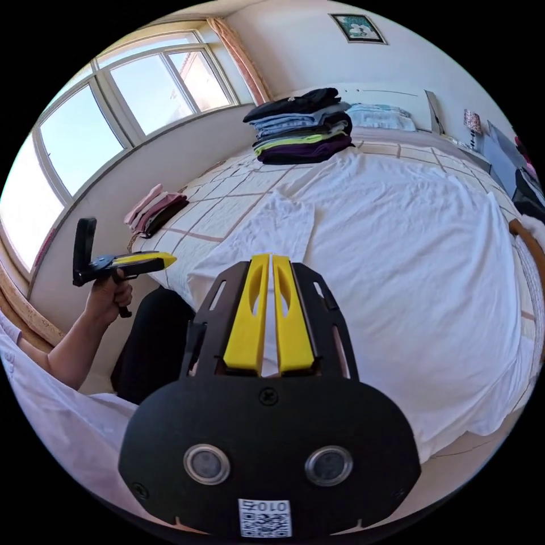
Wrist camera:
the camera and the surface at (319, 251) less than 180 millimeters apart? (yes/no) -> no
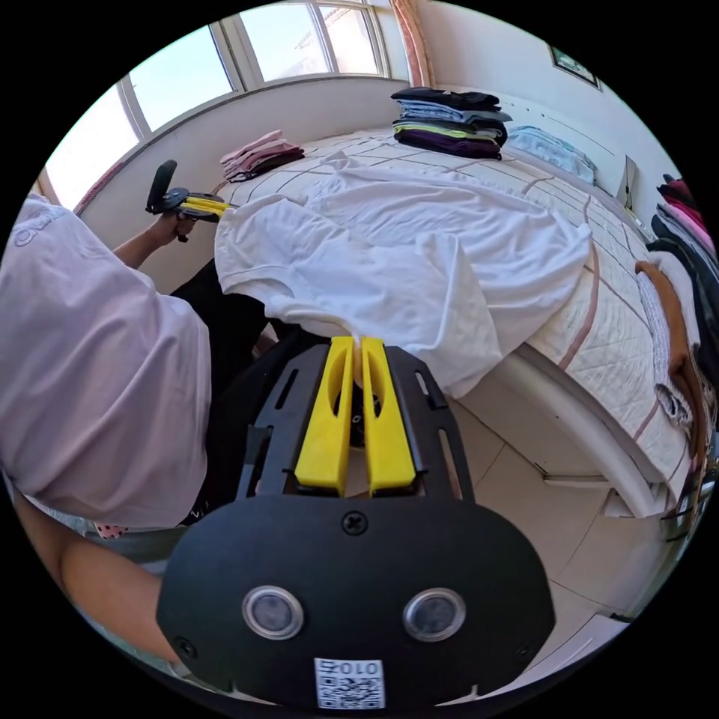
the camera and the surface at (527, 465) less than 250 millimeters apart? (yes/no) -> no
